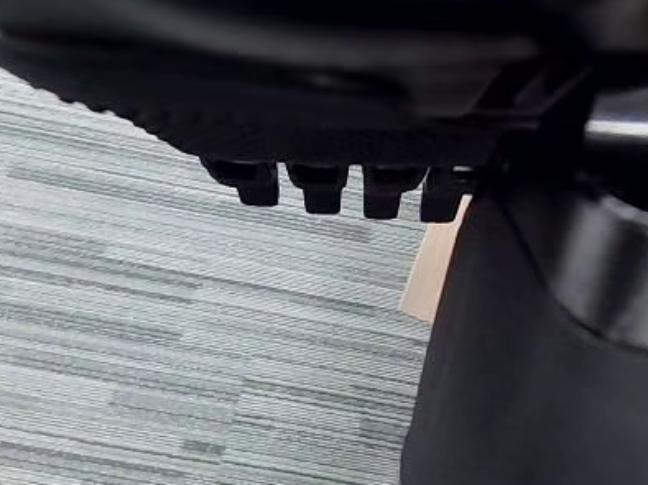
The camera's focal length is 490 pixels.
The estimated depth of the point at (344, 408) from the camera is 24.2 in.
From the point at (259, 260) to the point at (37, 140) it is 16.0 in.
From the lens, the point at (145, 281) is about 27.6 in away.
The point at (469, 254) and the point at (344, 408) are 23.2 in apart.
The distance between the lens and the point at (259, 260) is 28.6 in.
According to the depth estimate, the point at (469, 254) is 2.5 in from the camera.
